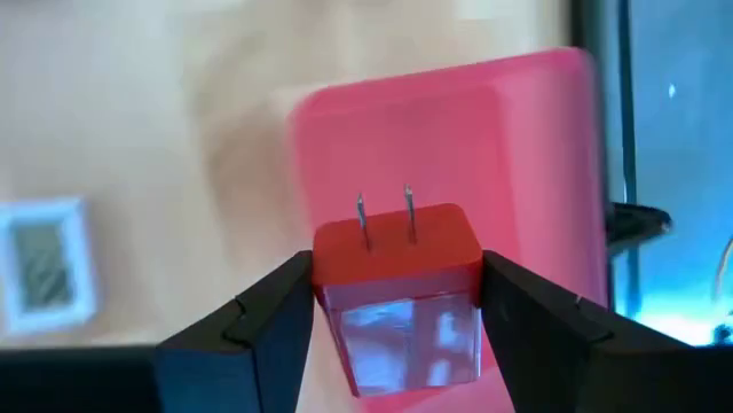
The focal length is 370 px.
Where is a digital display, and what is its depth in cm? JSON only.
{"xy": [37, 235], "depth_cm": 18.3}
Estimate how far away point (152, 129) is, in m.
0.21
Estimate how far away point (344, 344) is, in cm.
10.2
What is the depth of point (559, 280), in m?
0.29
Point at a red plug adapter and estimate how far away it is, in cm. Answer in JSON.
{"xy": [395, 258], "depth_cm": 9.5}
